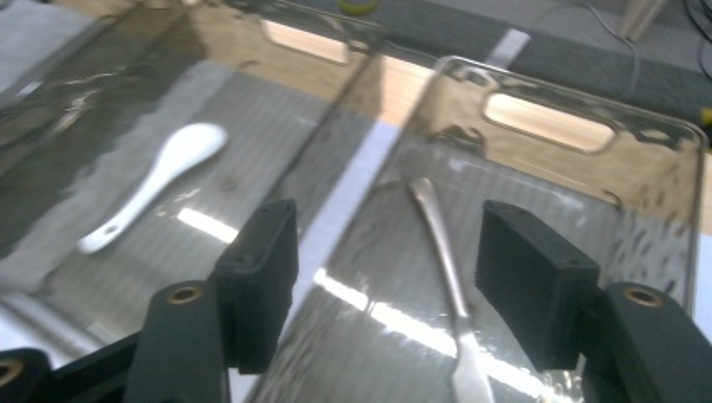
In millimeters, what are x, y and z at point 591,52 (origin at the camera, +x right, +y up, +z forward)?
(802, 504, 1228)

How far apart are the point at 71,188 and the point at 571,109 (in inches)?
13.33

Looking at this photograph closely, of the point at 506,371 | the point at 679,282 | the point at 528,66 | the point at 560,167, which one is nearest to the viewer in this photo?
the point at 679,282

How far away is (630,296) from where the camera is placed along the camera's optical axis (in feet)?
0.21

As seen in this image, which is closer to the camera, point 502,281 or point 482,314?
point 502,281

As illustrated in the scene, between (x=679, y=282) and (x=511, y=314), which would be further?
(x=679, y=282)

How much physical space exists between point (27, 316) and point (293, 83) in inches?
10.53

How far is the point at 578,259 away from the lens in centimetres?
7.0

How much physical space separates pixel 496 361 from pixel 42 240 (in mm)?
306

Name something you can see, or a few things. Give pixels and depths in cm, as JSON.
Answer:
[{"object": "knife", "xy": [445, 269], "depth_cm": 24.6}]

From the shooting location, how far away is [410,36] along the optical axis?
1.31 metres

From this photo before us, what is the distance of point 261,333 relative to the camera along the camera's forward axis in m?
0.07

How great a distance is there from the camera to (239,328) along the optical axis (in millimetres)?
70

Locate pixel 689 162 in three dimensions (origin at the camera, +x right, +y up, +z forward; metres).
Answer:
(0.190, 0.022, 0.206)

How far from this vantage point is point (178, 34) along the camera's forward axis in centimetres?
29.2

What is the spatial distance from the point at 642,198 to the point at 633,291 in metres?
0.22

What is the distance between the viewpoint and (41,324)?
245mm

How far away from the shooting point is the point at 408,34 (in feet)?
4.31
